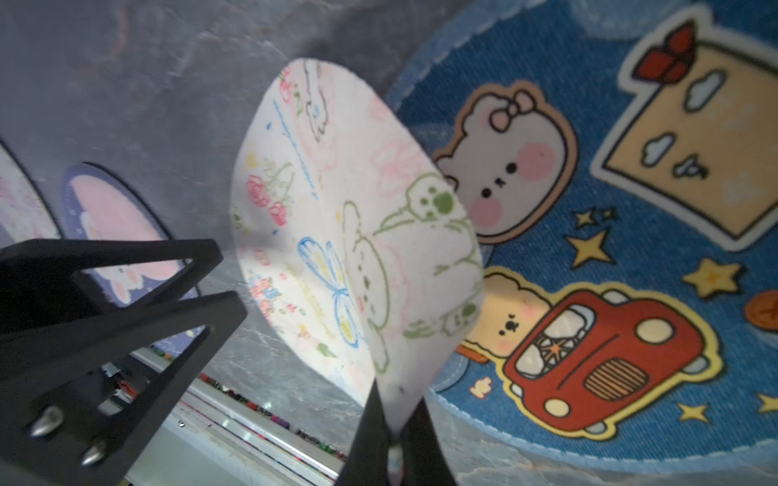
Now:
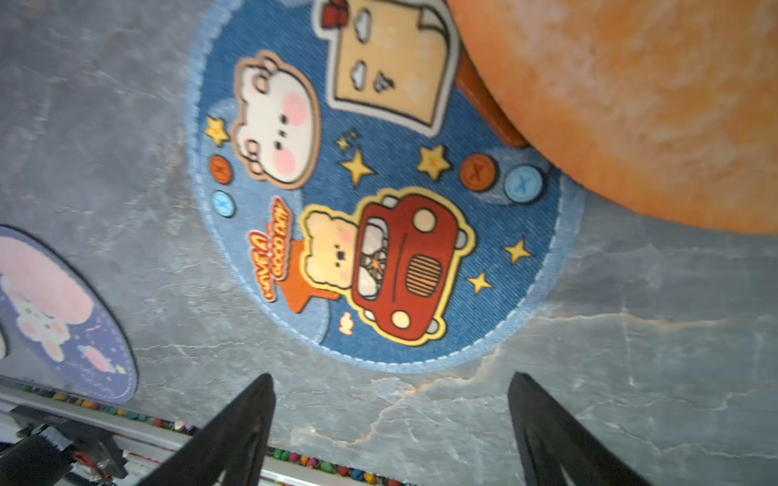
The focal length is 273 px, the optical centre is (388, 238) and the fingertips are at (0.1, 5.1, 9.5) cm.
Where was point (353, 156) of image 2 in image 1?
[591, 236]
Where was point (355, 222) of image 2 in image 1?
[551, 301]
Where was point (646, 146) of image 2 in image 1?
out of view
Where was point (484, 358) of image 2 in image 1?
[644, 474]
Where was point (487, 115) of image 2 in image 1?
out of view
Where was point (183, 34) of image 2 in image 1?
[403, 27]
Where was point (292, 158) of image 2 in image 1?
[498, 212]
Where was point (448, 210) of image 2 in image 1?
[699, 332]
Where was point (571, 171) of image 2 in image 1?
out of view
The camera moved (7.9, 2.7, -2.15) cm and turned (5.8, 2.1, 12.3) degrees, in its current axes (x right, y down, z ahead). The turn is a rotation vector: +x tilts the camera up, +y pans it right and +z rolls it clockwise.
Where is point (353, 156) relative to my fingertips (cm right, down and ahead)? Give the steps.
Same point in image 1: (591, 236)
Lens distortion: small
Corrected for the turn = (591, 236) rotated by (-5.8, -2.1, -12.3) degrees = (573, 222)
Shift in x = 573 - 353 = 220 px
Pixels from centre = 573 - 388 = 185 px
Depth = (focal length · move right - pixels from centre · move ahead) / shift = (273 · 7.9 - 185 · (-2.15)) / 220 = (2156.7 - (-397.75)) / 220 = 2554.45 / 220 = 11.6 cm
Right of the camera ≈ -1.5 cm
Down from the camera ≈ -3.3 cm
Offset = (right, down, depth) - fingertips = (-1.5, -3.3, 11.6) - (0.1, 5.1, 9.5) = (-1.6, -8.4, 2.1) cm
Would the fingertips close on that exact spot? no
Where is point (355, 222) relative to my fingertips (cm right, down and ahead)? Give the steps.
Same point in image 1: (551, 301)
Lens distortion: small
Corrected for the turn = (551, 301) rotated by (-5.8, -2.1, -12.3) degrees = (554, 293)
Shift in x = 554 - 355 = 199 px
Pixels from centre = 554 - 388 = 166 px
Depth = (focal length · move right - pixels from centre · move ahead) / shift = (273 · 7.9 - 166 · (-2.15)) / 199 = (2156.7 - (-356.9)) / 199 = 2513.6 / 199 = 12.6 cm
Right of the camera = (x - centre x) · depth / focal length = (355 - 388) · 12.6 / 273 = -1.5 cm
Down from the camera = (y - centre y) · depth / focal length = (222 - 238) · 12.6 / 273 = -0.7 cm
Offset = (right, down, depth) - fingertips = (-1.5, -0.7, 12.6) - (0.1, 5.1, 9.5) = (-1.6, -5.8, 3.1) cm
Would the fingertips close on that exact spot? no
